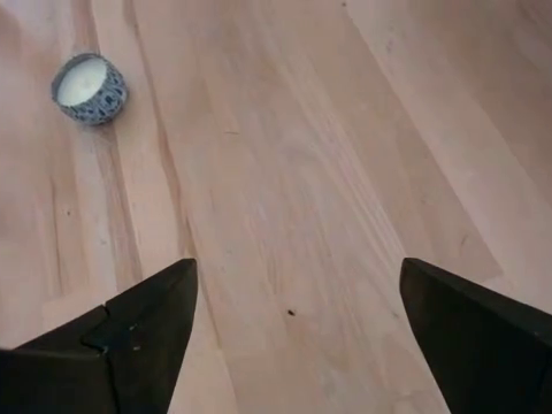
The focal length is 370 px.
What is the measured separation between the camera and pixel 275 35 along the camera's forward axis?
339mm

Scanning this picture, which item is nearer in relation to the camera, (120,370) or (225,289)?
(120,370)

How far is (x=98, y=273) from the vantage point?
0.294 meters

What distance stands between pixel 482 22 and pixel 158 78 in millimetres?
281

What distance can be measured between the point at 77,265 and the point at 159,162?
109 millimetres

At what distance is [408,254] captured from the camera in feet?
0.825

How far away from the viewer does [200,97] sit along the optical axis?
33.3 centimetres

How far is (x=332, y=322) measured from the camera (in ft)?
0.809

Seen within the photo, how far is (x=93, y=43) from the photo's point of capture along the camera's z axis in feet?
1.274

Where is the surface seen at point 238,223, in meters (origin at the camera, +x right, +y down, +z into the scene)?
(-0.029, 0.013, 0.284)

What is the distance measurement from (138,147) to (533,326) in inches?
12.58

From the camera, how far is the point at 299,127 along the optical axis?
30.2 centimetres

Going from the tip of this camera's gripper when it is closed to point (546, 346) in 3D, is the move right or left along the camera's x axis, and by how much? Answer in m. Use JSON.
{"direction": "right", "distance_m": 0.037}

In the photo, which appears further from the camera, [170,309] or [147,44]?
[147,44]

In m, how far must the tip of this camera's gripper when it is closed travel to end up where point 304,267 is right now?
0.156

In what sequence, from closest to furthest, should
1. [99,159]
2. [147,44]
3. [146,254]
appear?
[146,254], [99,159], [147,44]

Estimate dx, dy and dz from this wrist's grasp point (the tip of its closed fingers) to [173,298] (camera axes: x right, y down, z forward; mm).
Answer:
(-30, 2, -25)

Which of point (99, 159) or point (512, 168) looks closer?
point (512, 168)

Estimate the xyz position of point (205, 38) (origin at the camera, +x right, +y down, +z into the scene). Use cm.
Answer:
(-6.8, -16.2, 35.6)

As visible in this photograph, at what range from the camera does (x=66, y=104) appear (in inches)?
12.52

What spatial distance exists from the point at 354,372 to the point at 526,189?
0.538ft

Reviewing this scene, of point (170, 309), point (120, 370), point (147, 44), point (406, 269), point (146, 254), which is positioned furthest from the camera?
point (147, 44)

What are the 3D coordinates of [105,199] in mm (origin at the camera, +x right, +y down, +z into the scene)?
(-149, -6, 317)

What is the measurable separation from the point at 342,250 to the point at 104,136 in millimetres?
241

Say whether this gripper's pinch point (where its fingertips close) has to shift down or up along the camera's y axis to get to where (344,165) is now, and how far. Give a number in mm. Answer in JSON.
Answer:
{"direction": "up", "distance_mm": 51}

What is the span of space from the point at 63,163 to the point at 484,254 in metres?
0.354

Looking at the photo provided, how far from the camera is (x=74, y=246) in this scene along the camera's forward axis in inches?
12.11
